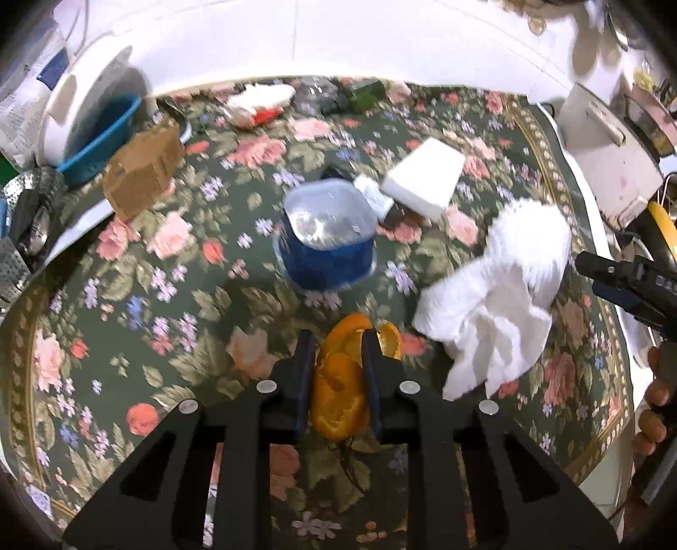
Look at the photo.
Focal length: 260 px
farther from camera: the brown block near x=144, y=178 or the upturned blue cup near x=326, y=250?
brown block
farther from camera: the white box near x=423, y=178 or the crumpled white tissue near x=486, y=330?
white box
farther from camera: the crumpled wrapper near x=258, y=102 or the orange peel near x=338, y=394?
crumpled wrapper
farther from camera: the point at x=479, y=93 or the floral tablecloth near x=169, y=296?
point at x=479, y=93
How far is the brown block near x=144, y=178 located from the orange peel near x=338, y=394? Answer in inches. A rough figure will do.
9
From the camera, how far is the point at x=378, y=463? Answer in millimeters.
122
